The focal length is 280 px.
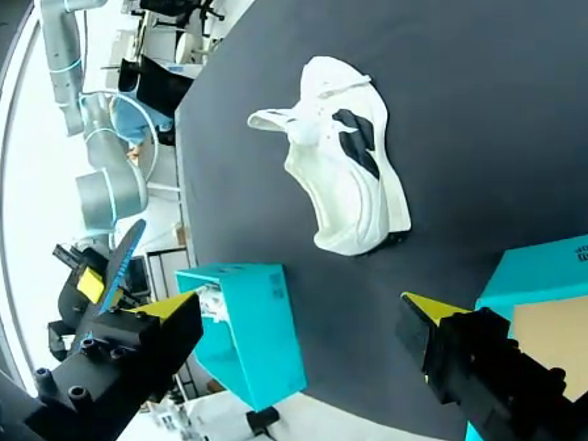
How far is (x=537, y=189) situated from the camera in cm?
20.4

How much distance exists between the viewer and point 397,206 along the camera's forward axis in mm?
330

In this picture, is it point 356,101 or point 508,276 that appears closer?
point 508,276

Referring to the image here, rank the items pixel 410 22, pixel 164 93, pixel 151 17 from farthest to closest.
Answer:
pixel 151 17 → pixel 164 93 → pixel 410 22

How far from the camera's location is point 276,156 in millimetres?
540

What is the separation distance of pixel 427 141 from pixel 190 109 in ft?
2.92

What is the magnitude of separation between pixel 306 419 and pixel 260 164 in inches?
91.67

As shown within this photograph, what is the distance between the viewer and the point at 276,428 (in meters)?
2.43

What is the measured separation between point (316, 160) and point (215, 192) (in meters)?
0.54

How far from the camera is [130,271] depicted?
7.885 ft

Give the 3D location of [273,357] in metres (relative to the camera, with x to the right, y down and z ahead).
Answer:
(-0.042, 0.281, 0.517)

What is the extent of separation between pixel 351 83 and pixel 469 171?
0.19m

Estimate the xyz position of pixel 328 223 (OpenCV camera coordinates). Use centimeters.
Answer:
(4.1, 0.4, 32.6)

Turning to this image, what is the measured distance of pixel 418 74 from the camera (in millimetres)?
291

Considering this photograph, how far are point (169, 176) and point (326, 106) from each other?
10.831 feet

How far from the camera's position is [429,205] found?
31.2 centimetres

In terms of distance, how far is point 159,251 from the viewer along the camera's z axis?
291.5 cm

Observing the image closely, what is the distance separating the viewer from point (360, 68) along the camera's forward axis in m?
0.36

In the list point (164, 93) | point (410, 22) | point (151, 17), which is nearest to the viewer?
point (410, 22)

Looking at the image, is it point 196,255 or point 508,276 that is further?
point 196,255

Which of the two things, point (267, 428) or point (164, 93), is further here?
point (267, 428)

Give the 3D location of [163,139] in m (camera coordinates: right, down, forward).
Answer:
(-1.221, -0.724, 2.296)

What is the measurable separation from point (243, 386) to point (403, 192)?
1.855 feet
